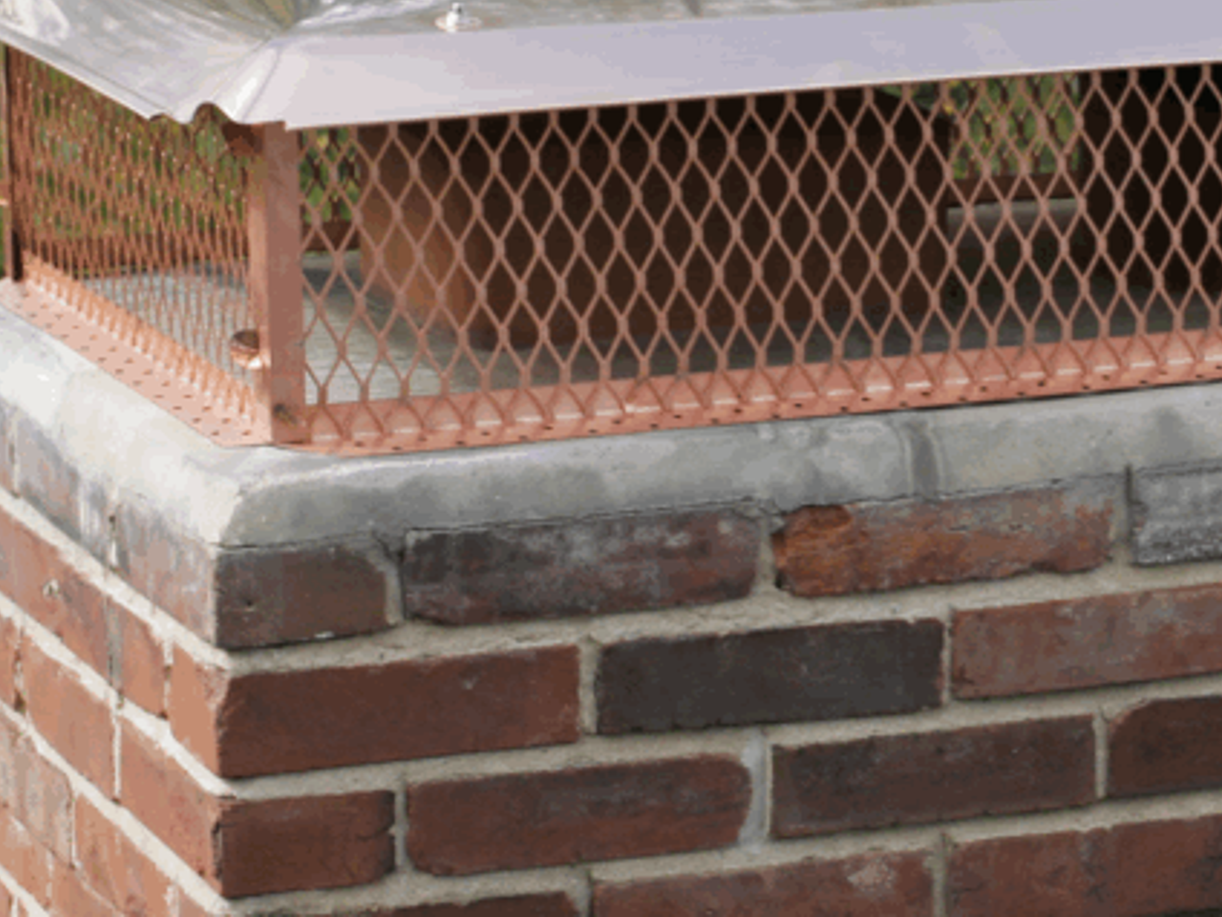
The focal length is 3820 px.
physical length of the red brick at <376, 710>:
0.23 m
the red brick at <376, 710> depth from viewpoint:
2.12 m
